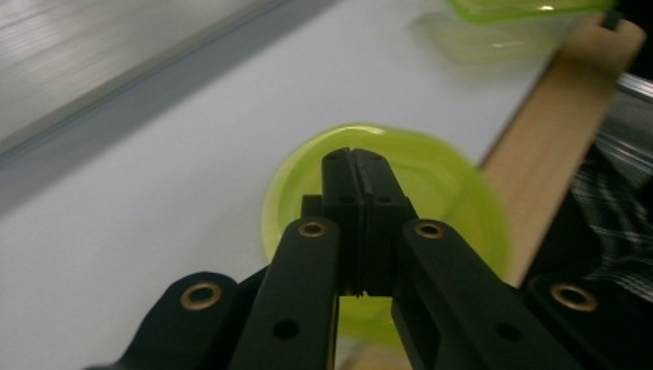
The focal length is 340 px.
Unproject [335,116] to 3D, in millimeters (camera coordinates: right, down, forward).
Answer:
(7, -53, 262)

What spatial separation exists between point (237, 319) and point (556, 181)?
0.893 ft

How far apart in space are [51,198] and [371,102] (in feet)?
0.75

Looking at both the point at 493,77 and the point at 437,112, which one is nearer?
the point at 437,112

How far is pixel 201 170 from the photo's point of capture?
228 millimetres

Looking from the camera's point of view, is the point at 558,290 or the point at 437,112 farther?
the point at 437,112

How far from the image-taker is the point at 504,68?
308 millimetres

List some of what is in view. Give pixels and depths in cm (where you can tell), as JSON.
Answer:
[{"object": "rectangular tray", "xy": [528, 5]}, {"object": "wooden strip", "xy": [545, 146], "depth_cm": 27.5}, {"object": "bowl", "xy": [454, 190], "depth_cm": 20.3}]

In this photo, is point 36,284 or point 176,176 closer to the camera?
point 36,284

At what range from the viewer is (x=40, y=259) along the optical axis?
0.19m

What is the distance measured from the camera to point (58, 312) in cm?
17.3

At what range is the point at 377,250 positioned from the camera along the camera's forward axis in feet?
0.29

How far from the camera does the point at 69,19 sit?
28.5cm

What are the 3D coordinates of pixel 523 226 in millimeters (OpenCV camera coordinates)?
(135, 28, 231)

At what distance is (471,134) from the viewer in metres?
0.26

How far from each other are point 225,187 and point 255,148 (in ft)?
0.12

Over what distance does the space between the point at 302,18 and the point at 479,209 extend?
249 mm

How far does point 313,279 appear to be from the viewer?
6.4cm
